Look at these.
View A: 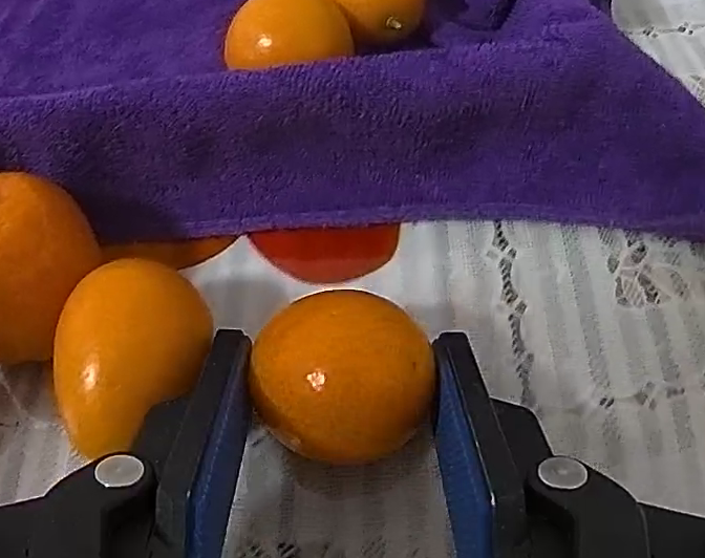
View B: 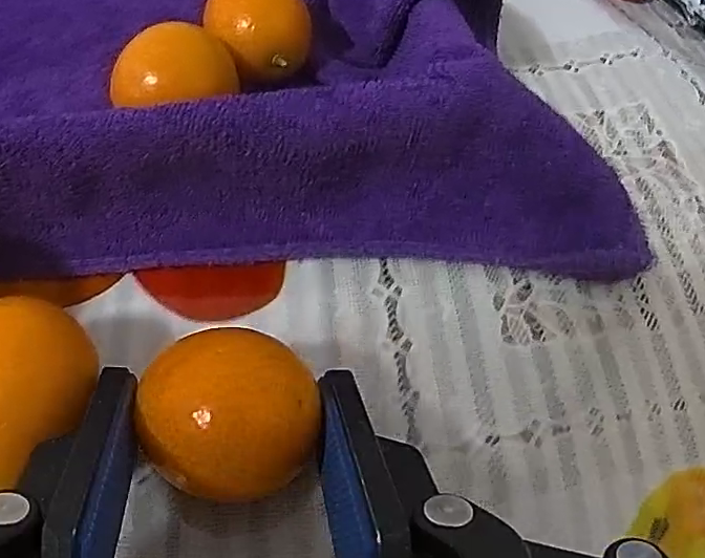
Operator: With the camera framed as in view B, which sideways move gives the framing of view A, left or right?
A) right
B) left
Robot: B
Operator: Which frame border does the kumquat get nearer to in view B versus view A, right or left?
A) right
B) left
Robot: B
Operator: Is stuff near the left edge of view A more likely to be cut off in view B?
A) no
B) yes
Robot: B
